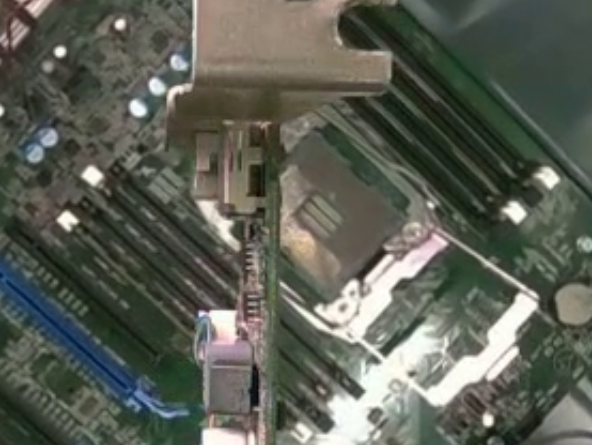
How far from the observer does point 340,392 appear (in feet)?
1.26

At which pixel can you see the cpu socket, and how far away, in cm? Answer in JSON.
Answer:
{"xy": [349, 206], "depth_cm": 38.8}

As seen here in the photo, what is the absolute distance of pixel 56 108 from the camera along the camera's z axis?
0.37 m

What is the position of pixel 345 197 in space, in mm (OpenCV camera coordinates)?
(21, -10, 387)

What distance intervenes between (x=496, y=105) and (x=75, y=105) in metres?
0.19

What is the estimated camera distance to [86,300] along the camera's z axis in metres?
0.36

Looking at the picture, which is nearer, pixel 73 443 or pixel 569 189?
pixel 73 443

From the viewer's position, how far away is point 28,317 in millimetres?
365

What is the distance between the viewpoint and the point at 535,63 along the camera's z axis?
35.2 centimetres

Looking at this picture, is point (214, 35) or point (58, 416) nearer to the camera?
point (214, 35)

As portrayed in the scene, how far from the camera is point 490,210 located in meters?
0.39

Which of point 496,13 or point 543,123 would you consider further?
point 543,123

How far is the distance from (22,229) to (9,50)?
76mm

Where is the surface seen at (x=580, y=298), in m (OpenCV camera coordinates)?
(0.127, 0.036, 0.401)

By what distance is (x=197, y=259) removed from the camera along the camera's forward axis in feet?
1.24

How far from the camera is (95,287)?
1.208 feet

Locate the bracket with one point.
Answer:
[274, 24]

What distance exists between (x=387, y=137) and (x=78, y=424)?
19.0 centimetres

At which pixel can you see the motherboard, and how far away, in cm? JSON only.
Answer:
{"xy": [28, 300], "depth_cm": 35.9}

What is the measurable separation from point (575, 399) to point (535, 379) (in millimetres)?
26

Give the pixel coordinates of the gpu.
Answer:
(244, 431)
